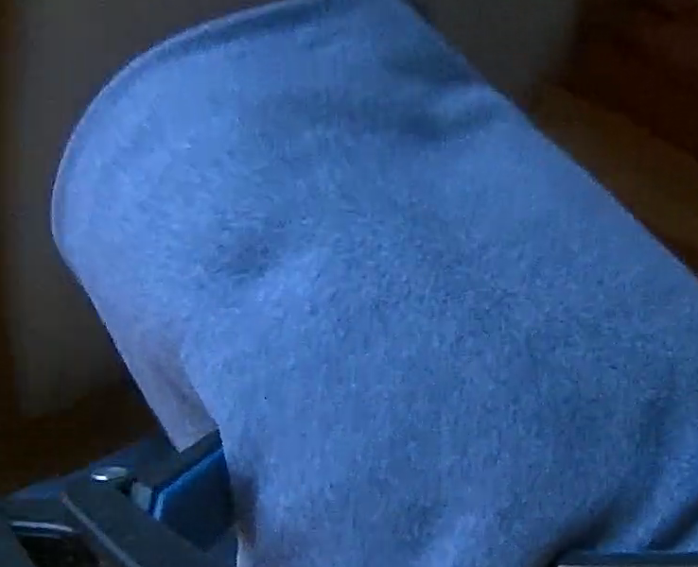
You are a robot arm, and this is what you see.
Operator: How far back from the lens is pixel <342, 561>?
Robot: The depth is 12.4 centimeters.
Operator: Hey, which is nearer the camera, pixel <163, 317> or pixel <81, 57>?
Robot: Pixel <163, 317>, I think.
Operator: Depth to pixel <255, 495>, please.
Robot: That's 12.6 centimeters.
